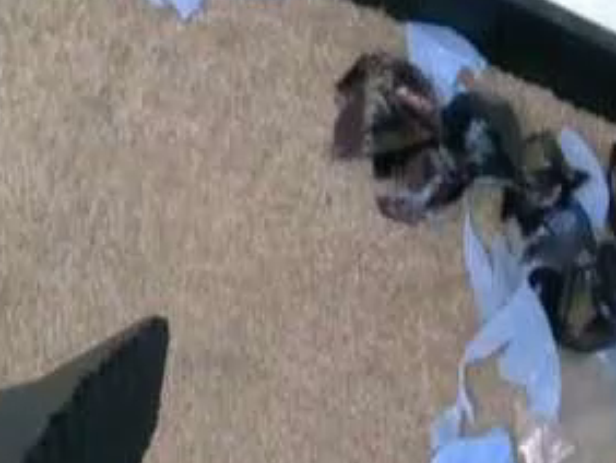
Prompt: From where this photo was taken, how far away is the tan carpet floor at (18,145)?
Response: about 40 cm

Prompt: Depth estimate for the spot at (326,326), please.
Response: about 39 cm

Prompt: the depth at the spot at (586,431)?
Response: about 38 cm

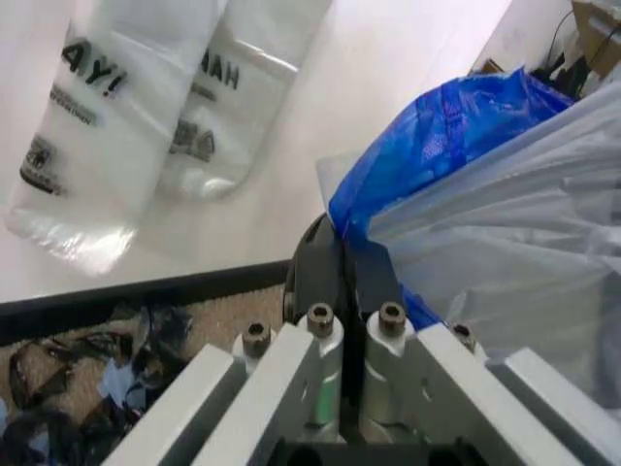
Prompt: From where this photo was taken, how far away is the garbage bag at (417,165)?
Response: about 13 cm

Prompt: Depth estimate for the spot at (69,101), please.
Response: about 20 cm

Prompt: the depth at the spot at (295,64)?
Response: about 33 cm

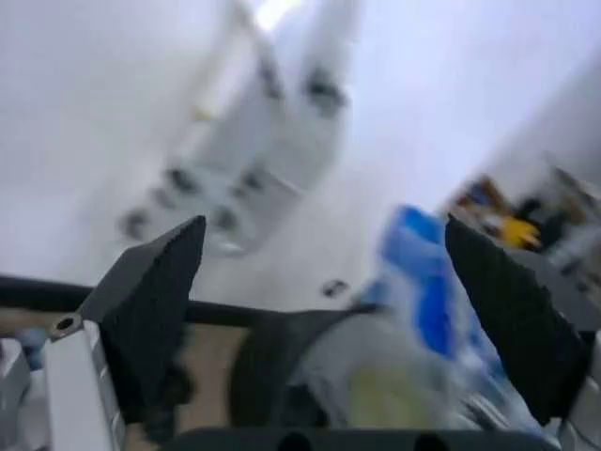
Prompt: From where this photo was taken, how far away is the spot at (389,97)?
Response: about 43 cm

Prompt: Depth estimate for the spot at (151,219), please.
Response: about 34 cm

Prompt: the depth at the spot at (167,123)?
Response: about 35 cm

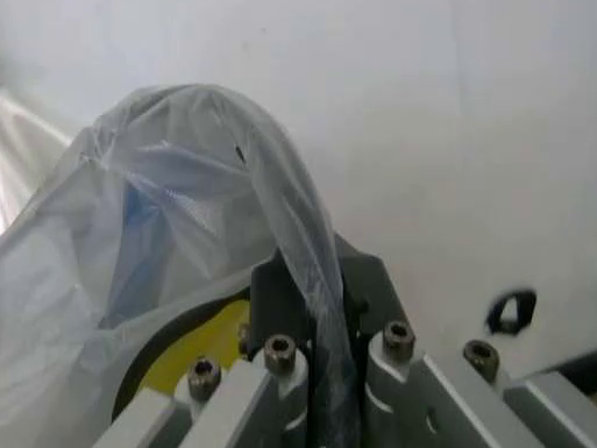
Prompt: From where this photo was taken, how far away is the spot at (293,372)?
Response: about 9 cm

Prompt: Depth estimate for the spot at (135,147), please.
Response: about 15 cm

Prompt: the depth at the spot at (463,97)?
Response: about 36 cm

